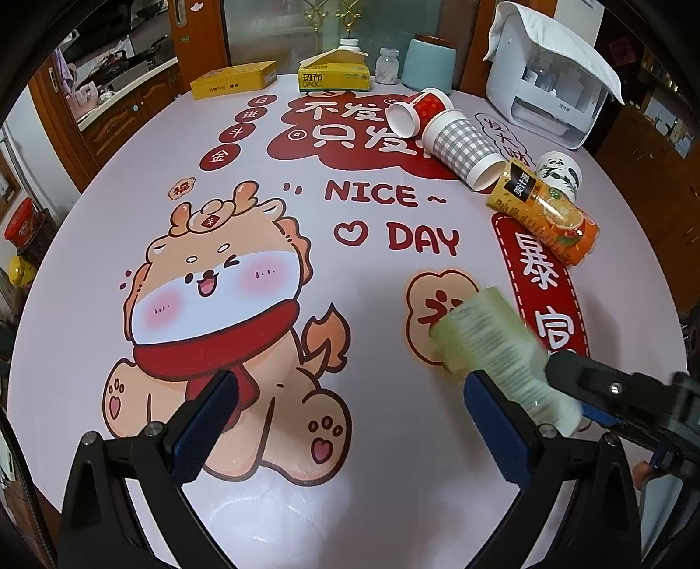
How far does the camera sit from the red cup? The red cup has a depth from the camera of 0.278 metres.
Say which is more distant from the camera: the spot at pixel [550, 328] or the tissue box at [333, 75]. Between the spot at pixel [550, 328] and the tissue box at [333, 75], the more distant from the lens is the tissue box at [333, 75].
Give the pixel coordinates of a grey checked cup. [463, 149]
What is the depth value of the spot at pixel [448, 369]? In this image, the depth of the spot at pixel [448, 369] is roughly 0.178 metres.
